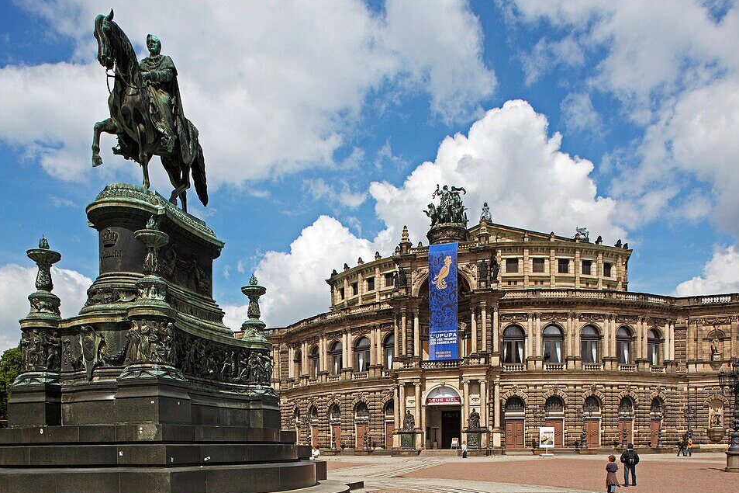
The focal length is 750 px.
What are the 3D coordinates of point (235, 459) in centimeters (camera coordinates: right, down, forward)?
(-302, 478, 1673)

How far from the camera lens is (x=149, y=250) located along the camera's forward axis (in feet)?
54.8

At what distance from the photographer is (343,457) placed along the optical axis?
62.8 m

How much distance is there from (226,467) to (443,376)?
51118 mm

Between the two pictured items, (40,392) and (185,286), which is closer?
(40,392)

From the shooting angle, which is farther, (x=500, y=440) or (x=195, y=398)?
(x=500, y=440)

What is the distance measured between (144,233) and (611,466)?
49.8ft

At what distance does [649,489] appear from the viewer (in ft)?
82.3

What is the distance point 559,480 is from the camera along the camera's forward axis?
29884 millimetres

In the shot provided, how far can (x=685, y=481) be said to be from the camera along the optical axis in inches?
1146

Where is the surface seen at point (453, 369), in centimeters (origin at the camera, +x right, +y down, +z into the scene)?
(734, 1081, 6526)

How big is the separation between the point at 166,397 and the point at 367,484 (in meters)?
12.1

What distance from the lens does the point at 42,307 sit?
17.0 m

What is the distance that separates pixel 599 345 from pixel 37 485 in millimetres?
62022

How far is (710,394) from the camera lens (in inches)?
2757

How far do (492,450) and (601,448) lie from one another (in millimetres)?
11397

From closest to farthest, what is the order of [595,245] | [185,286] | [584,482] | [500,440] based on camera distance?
[185,286] < [584,482] < [500,440] < [595,245]

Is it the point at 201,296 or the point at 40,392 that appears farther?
the point at 201,296

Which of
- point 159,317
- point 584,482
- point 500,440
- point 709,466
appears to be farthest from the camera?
point 500,440

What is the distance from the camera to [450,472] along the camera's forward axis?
119 feet

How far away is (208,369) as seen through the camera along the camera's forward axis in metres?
18.8

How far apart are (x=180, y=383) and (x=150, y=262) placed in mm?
2773

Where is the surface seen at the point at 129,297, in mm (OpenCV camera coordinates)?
(-5477, 1168, 16991)
